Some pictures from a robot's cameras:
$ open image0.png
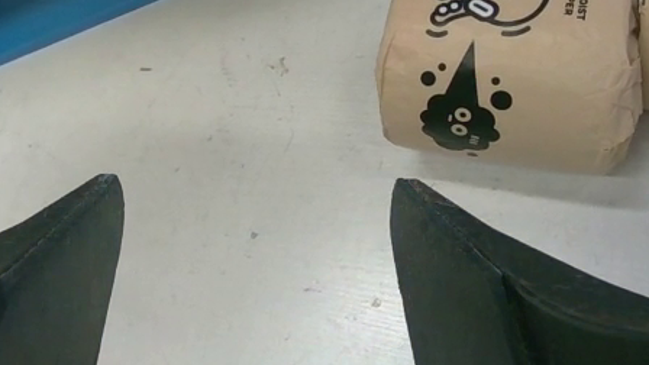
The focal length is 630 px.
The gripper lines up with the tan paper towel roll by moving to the right.
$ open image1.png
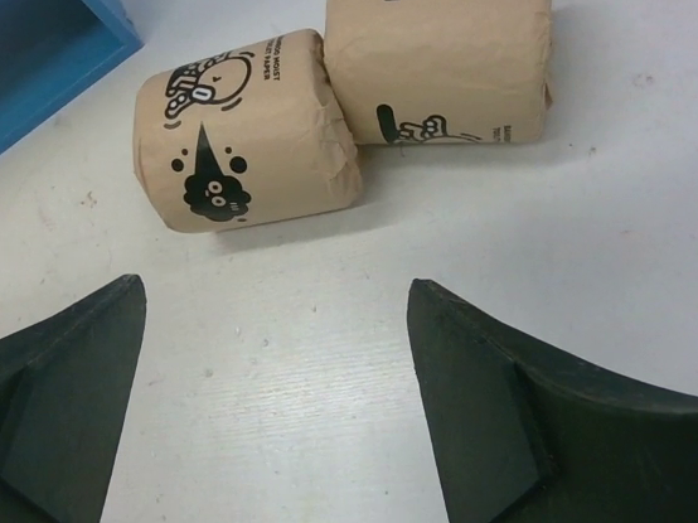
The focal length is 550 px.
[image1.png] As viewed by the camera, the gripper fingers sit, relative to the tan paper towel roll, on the right.
